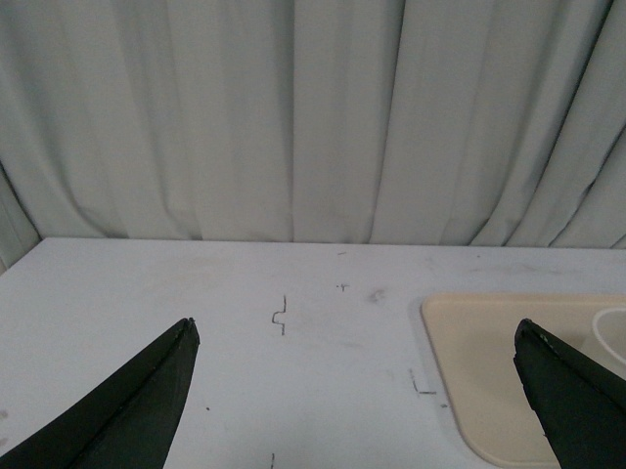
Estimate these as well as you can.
Query: Looking at this photo, would you say point 99,338 is nearer to the camera than point 319,186? Write 1 for yes and 0 for no.
Result: 1
Query: Let me check the distance from point 106,203 to point 275,67. A rough figure will do.
Result: 33 cm
Query: Camera-to-point 311,123 range? A rough figure will do.
Result: 48 cm
Query: How far does the camera sit from point 97,186? A rough figure will do.
Result: 56 cm
Query: What's the straight distance from point 97,186 over to point 311,123? A rough figure will do.
Result: 32 cm
Query: quick q: point 106,203 under 20 cm from the cam? Write 1 for yes and 0 for no.
Result: 0
Query: Estimate the distance from the camera to point 275,67. A rough figure will do.
Result: 45 cm
